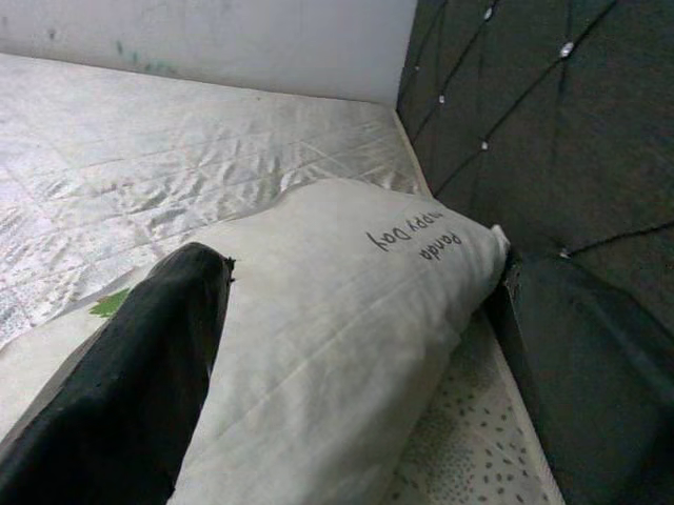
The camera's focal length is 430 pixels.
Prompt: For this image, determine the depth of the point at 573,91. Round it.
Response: The camera sees the point at 573,91 at a depth of 49 cm.

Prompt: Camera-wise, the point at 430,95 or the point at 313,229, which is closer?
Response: Comparing how far the point at 430,95 and the point at 313,229 are from the camera, the nearer is the point at 313,229.

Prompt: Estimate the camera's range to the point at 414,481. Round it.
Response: In this image, the depth of the point at 414,481 is roughly 43 cm.

